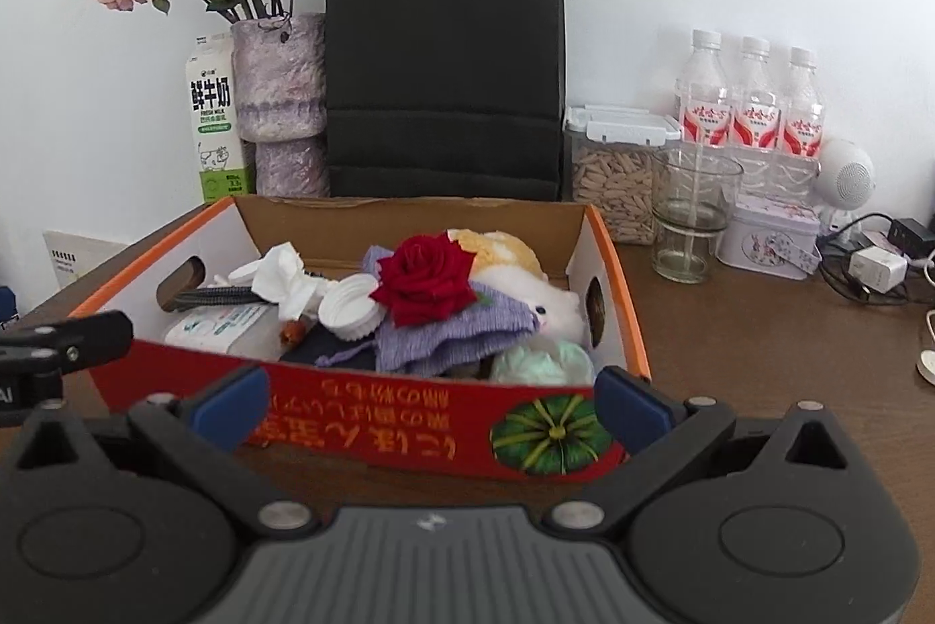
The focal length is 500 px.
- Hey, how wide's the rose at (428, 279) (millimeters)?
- Maybe 51 millimeters.
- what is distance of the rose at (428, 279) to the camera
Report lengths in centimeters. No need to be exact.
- Its depth is about 26 centimeters.
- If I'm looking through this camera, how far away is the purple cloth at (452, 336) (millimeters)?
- It's about 245 millimeters away.
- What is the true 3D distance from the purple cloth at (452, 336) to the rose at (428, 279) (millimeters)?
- Around 35 millimeters, point to point.
